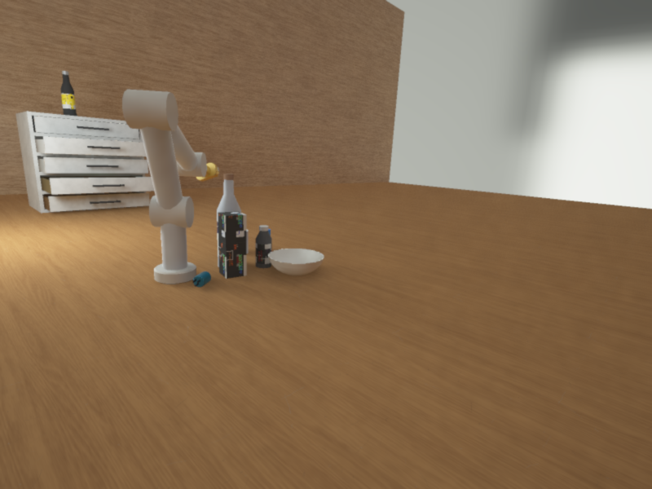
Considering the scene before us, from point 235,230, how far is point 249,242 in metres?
0.47

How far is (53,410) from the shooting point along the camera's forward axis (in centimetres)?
51.6

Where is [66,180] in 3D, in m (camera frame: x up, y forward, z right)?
(0.323, 1.823, -1.312)

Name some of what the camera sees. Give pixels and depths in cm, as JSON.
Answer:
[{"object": "bottle", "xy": [263, 248], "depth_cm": 117.9}, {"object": "bowl", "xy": [296, 258], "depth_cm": 124.2}, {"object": "box", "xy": [232, 244], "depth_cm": 106.6}, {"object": "plug", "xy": [201, 279], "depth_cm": 99.5}]

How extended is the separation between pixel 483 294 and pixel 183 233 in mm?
886

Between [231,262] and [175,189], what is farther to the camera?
[231,262]

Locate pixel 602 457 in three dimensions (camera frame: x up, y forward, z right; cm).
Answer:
(-28.5, 48.2, 37.0)

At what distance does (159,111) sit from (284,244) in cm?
80.0

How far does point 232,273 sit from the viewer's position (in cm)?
108.7

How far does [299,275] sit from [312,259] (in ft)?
0.37

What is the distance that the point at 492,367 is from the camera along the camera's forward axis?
684mm

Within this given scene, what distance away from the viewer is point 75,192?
1861 millimetres

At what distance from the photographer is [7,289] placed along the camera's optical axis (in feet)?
3.02

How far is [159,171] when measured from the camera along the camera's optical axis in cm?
90.9

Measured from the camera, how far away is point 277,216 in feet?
7.18

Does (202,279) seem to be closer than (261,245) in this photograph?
Yes

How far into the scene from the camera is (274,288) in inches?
40.15

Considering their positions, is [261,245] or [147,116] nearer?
[147,116]
